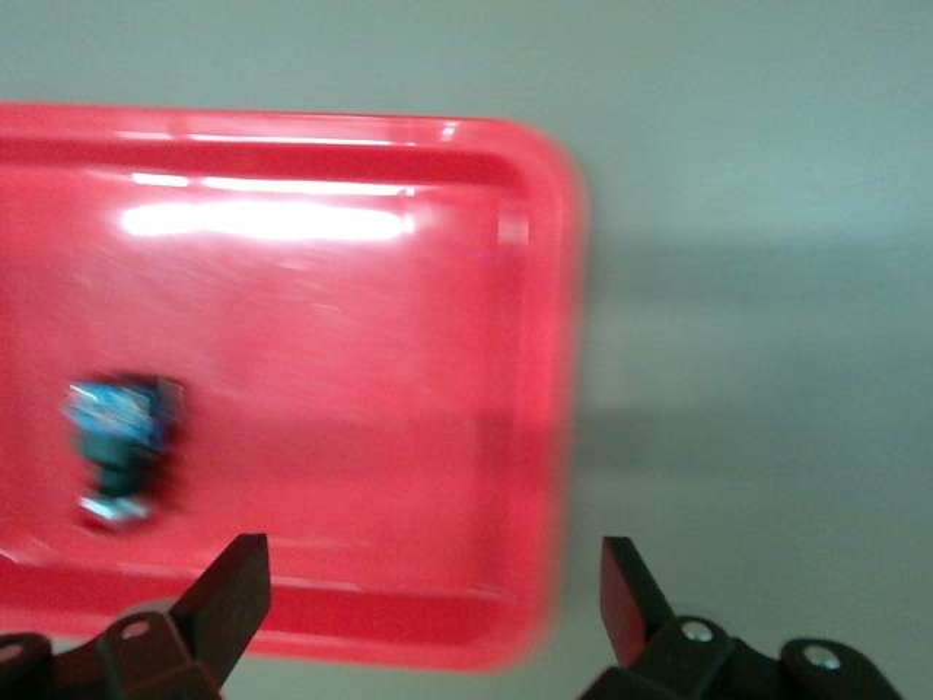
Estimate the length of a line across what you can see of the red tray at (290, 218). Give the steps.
Real size ≈ 26.2 cm
Edge pixels: (275, 652), (292, 114)
Size in pixels = √((292 - 275)² + (652 - 114)²) = 538 px
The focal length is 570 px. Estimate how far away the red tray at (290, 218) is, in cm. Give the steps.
Distance = focal length × real size / size in pixels = 570 × 26.2 / 538 = 27.8 cm
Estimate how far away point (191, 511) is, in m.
0.309
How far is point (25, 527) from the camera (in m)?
0.316
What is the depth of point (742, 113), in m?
0.255
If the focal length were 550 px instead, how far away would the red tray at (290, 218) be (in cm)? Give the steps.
Distance = focal length × real size / size in pixels = 550 × 26.2 / 538 = 26.8 cm
